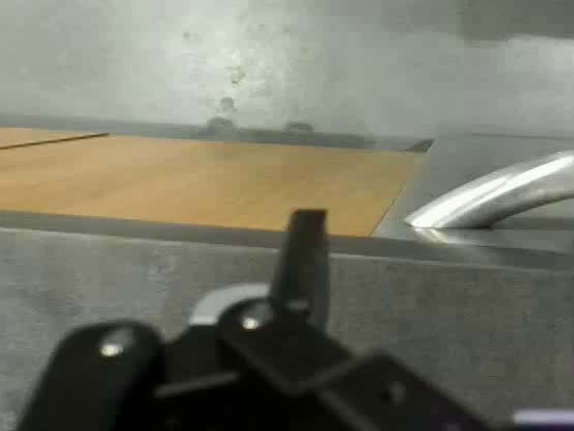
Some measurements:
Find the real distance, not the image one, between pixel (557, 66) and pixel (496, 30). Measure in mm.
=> Straight line: 108 millimeters.
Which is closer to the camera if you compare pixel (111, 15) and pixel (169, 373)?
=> Pixel (169, 373) is nearer the lens.
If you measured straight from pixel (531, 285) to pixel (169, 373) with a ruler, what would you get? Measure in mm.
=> My estimate is 201 millimeters.
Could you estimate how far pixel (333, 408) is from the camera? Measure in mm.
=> Roughly 90 millimeters.
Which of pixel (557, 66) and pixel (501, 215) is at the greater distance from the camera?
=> Pixel (557, 66) lies farther out.
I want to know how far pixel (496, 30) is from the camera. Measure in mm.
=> Roughly 1103 millimeters from the viewpoint.
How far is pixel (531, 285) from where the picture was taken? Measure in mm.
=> I'd estimate 283 millimeters.
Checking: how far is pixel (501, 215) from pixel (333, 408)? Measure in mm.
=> ~300 millimeters
